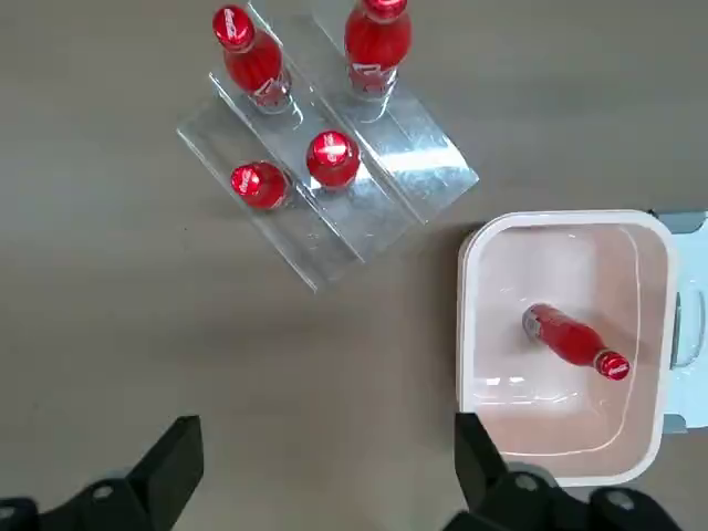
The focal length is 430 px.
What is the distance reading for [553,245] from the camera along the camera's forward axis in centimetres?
60.7

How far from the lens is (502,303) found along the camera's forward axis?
620 mm

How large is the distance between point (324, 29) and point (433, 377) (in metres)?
0.513

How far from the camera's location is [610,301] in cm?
58.4

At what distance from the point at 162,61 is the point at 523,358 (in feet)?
2.163

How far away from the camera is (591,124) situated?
0.586 m

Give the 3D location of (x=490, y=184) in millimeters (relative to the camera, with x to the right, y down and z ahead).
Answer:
(189, -116, 598)

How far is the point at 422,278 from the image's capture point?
61.8 centimetres

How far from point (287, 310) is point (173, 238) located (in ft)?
0.629

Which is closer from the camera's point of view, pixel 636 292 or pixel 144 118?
pixel 636 292

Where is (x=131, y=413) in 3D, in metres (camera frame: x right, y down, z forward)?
(-0.342, 0.222, 0.648)

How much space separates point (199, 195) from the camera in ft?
1.967

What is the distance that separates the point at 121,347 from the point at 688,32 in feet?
2.960

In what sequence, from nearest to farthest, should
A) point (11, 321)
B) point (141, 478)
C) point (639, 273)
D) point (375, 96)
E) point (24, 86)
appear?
point (141, 478)
point (375, 96)
point (639, 273)
point (24, 86)
point (11, 321)

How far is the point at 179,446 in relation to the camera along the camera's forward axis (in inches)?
4.76

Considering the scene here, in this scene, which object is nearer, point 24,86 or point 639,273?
point 639,273

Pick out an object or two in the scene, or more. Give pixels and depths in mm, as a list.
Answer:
- pink basket (565,218): 464 mm

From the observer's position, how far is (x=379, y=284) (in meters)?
0.620
